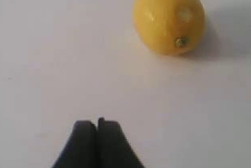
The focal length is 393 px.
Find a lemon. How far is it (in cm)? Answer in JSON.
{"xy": [170, 17], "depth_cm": 28.2}
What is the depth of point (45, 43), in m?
0.349
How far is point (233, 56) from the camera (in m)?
0.310
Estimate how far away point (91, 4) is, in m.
0.385
